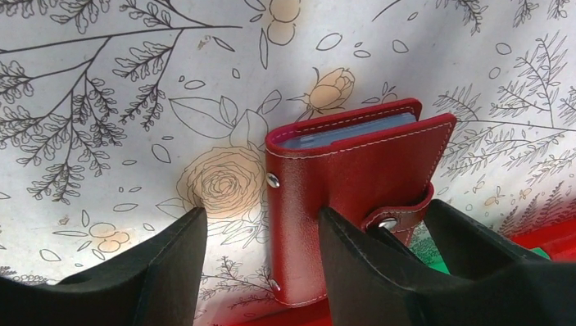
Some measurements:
estimated depth of the credit cards @ (351, 131) (m)	0.138
line length the credit cards @ (351, 131) to the spot at pixel (337, 126) (m)	0.006
sensor-to-spot at pixel (202, 25) distance (m)	0.104
the spot at pixel (283, 65) distance from lens (m)	0.122
depth to the spot at pixel (404, 130) (m)	0.136
closer: the spot at pixel (338, 82) or the spot at pixel (452, 151)	spot at pixel (338, 82)
camera-to-spot at pixel (118, 237) distance (m)	0.139
